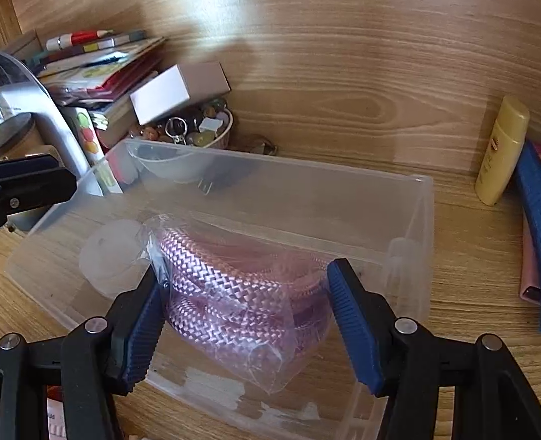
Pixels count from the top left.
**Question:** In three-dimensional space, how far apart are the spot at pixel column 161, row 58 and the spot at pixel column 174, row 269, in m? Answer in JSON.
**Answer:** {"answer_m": 0.292}

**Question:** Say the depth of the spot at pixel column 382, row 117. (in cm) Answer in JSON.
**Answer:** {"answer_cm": 28.0}

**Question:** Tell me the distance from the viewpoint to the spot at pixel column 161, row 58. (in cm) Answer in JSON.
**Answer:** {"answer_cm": 30.0}

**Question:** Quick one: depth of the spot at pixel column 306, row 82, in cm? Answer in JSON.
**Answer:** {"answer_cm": 28.0}

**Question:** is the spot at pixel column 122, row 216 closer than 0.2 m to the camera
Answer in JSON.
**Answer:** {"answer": false}

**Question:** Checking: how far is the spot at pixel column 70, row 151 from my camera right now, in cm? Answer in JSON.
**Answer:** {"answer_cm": 27.6}

